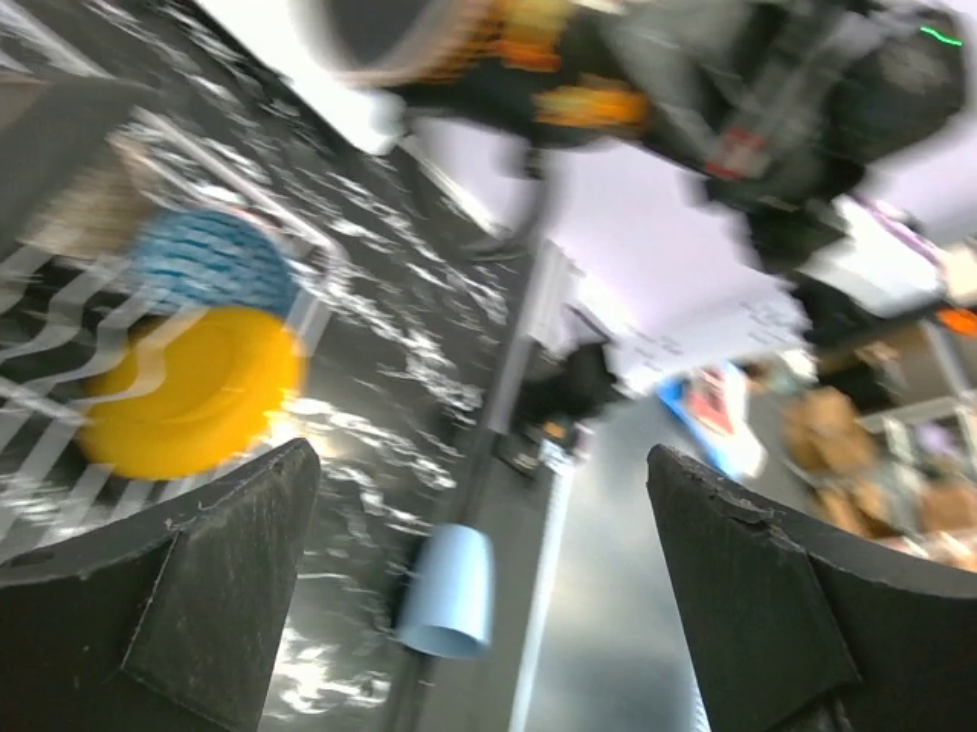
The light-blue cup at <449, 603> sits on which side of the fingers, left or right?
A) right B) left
B
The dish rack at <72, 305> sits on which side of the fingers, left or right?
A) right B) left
B
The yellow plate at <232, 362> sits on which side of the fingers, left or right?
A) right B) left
B
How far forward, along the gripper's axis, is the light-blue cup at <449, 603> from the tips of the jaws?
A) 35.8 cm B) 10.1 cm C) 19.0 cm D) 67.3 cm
B
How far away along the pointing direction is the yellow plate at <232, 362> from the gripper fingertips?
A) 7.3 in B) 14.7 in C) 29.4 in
A
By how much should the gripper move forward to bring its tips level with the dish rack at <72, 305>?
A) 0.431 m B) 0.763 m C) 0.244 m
C
